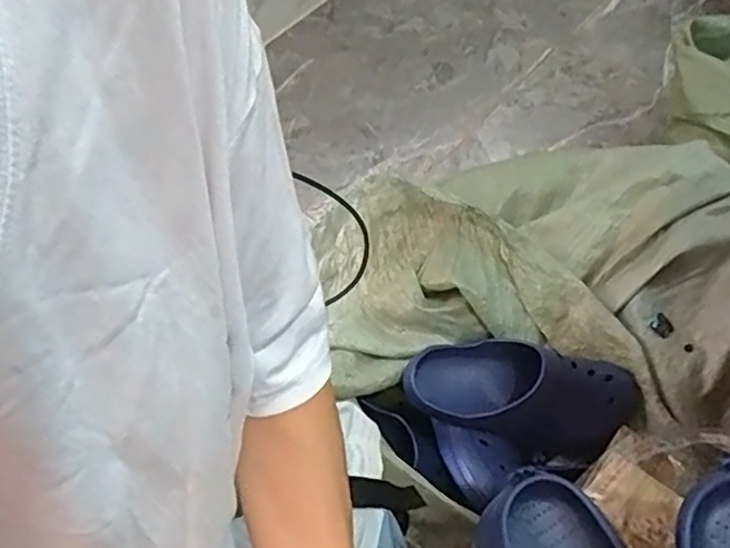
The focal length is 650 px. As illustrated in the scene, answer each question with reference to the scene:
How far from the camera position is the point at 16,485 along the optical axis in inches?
9.33

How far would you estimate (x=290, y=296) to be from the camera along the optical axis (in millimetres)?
366

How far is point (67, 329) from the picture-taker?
0.750ft

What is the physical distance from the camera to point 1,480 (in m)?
0.232

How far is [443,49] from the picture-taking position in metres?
1.892

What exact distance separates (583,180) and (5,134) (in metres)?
0.974

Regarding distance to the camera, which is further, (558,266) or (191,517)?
(558,266)

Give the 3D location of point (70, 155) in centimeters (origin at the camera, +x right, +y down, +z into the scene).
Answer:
(-9.3, -3.8, 20.9)

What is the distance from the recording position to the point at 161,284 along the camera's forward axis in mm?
258

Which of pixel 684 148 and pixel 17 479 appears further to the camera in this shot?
pixel 684 148

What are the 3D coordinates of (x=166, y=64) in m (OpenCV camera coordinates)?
(-0.067, -0.071, 0.222)

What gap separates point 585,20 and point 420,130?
82.0 cm

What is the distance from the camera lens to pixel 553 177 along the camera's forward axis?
1070 millimetres

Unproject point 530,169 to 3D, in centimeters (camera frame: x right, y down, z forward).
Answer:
(28.1, -17.7, 110.1)

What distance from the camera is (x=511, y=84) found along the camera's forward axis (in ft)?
5.787

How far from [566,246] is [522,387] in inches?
10.10

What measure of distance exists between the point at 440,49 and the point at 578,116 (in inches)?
18.48

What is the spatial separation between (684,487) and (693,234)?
0.595 metres

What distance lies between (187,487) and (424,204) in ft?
2.461

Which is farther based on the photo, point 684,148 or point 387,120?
point 387,120

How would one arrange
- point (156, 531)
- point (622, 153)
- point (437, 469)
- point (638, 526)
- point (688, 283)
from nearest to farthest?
point (156, 531) < point (638, 526) < point (437, 469) < point (688, 283) < point (622, 153)

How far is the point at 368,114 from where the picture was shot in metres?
1.771

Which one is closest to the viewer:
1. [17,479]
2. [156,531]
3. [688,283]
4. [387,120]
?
[17,479]
